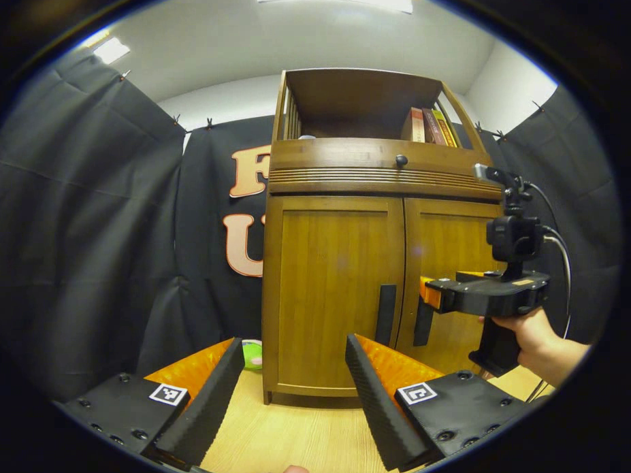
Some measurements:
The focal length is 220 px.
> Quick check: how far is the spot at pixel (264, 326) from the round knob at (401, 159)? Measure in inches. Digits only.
19.6
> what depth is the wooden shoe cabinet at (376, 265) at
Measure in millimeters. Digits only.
424
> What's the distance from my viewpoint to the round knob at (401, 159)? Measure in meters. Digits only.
0.413
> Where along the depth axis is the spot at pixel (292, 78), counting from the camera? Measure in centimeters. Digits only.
60.0
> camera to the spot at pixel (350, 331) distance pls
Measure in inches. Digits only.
16.2
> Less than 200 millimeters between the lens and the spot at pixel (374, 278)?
No
